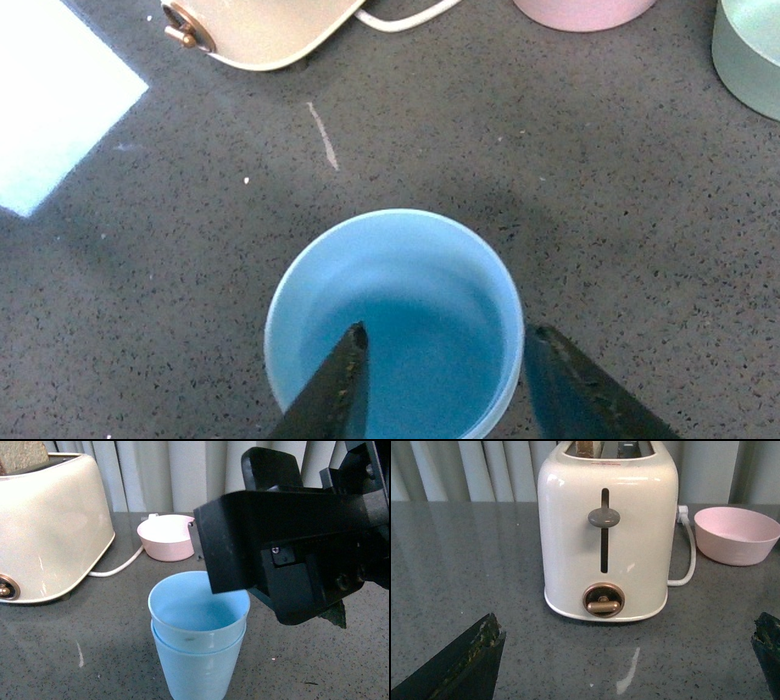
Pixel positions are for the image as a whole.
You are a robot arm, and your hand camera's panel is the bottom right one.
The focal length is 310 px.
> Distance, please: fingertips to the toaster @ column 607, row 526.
The Euclidean distance from the gripper fingertips to the toaster @ column 607, row 526 is 12.8 cm.
